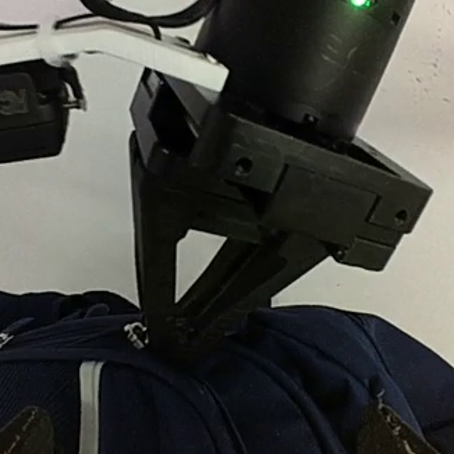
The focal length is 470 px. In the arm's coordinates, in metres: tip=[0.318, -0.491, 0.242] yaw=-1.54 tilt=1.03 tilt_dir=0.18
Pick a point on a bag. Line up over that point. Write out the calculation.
Bag: pixel (238, 443)
Spot straight below the gripper: (264, 440)
Error right in the image: about -0.009 m
Error up in the image: about -0.001 m
Image right, in the arm's axes = (cos(yaw), sin(yaw)) = (cos(-1.54), sin(-1.54)) = (0.031, -1.000)
Image up, in the arm's axes = (-sin(yaw), cos(yaw)) = (1.000, 0.031)
Move = error right * image right + error up * image up = -0.009 * (0.031, -1.000) + (-0.001) * (1.000, 0.031) = (-0.001, 0.009) m
Target = tip + move = (0.318, -0.491) + (-0.001, 0.009) = (0.317, -0.482) m
Distance to move = sqrt((-0.001)^2 + 0.009^2) = 0.009 m
Lined up to begin with (within 0.02 m)? 0.009 < 0.02, so yes
